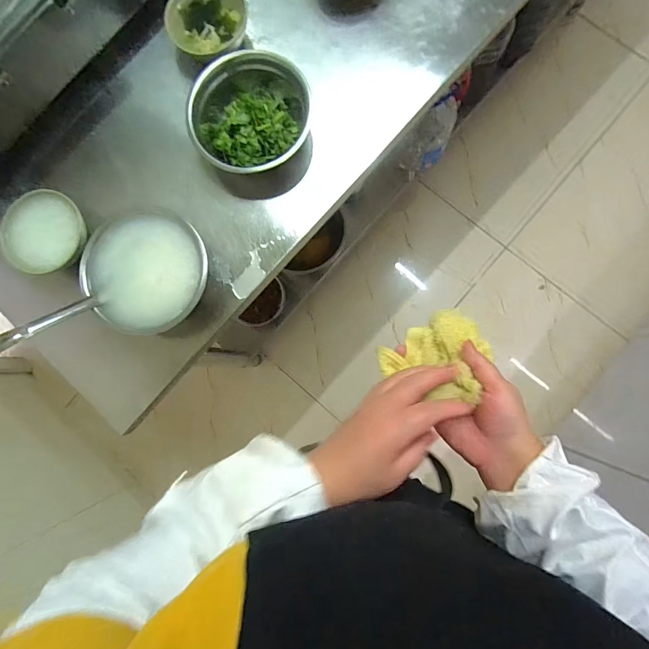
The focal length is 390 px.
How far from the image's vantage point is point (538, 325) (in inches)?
49.94

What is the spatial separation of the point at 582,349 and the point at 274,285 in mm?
984

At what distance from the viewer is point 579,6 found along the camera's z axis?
1.22m

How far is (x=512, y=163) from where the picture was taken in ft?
4.32

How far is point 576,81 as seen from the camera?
1306 millimetres

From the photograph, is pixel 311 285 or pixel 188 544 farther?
pixel 311 285

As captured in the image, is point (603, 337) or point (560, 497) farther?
point (603, 337)

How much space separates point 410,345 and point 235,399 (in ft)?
3.33

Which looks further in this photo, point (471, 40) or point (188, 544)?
point (471, 40)

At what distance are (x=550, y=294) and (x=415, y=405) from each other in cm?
115.4

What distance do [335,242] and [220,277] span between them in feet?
1.90

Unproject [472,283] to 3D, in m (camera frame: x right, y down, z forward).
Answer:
(0.488, -0.134, 1.290)

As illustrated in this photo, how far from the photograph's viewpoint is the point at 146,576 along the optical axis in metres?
0.28

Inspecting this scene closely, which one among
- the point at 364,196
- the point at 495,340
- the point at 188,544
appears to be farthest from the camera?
the point at 495,340

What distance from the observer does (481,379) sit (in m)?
0.36

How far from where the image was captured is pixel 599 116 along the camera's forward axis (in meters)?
1.31

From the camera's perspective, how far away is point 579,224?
126.7cm

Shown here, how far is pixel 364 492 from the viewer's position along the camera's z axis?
31.0 cm

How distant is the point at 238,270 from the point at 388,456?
1.148 feet

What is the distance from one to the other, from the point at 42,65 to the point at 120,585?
25.82 inches

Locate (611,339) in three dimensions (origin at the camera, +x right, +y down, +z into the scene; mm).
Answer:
(890, 47, 1211)

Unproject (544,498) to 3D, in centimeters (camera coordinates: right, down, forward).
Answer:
(17.8, 14.1, 31.4)

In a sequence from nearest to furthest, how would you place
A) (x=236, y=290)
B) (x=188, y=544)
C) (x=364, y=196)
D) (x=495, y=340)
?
(x=188, y=544)
(x=236, y=290)
(x=364, y=196)
(x=495, y=340)
